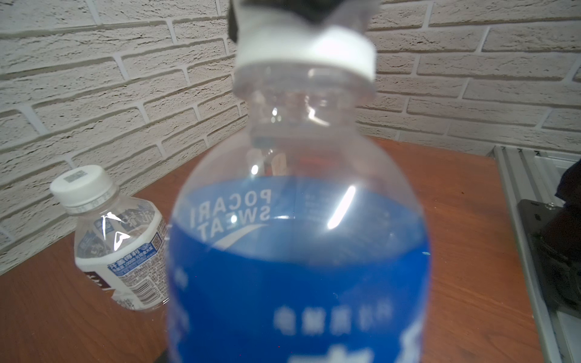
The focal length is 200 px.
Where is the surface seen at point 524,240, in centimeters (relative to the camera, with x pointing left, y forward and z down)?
(-37.1, 31.6, 7.6)

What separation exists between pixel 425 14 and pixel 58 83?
0.762 meters

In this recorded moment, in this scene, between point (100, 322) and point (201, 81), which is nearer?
point (100, 322)

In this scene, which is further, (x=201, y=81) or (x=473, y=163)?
(x=201, y=81)

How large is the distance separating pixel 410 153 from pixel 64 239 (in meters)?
0.792

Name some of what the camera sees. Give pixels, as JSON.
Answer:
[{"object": "blue-labelled bottle", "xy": [299, 282]}]

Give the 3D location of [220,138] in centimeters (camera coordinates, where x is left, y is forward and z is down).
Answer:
(23.3, 71.8, -15.9)

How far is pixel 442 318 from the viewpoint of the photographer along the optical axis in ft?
0.823

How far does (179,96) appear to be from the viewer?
56.7cm

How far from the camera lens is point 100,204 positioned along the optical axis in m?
0.143

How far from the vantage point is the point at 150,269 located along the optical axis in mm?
169

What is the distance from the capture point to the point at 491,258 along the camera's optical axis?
0.993ft

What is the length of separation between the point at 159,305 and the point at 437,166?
0.571m

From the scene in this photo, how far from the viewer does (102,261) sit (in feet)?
0.481

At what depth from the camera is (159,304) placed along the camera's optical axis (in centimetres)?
18.6

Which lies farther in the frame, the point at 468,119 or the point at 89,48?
the point at 468,119

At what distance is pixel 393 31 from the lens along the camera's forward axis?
499 millimetres

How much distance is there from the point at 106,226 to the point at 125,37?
1.611ft
